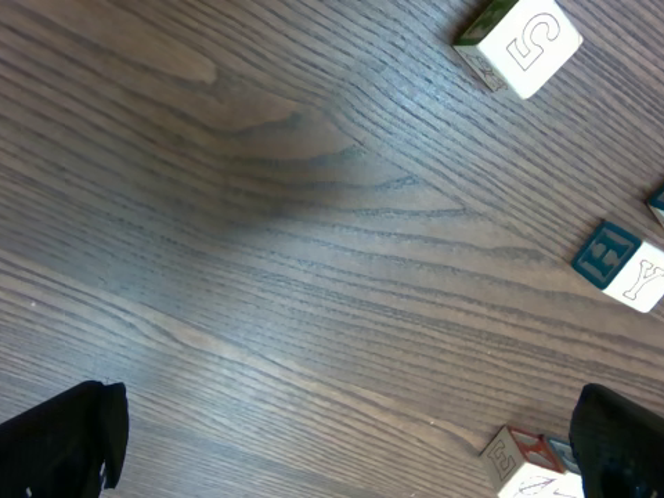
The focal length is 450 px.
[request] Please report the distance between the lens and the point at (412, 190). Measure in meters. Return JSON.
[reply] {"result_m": 0.217}
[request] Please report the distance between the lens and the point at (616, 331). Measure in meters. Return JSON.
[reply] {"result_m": 0.265}
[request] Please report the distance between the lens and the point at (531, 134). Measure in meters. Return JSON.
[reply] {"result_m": 0.211}
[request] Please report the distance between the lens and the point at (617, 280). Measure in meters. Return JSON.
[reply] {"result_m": 0.213}
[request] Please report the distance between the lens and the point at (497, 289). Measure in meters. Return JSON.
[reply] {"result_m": 0.244}
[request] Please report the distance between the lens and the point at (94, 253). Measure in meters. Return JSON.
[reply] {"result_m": 0.213}
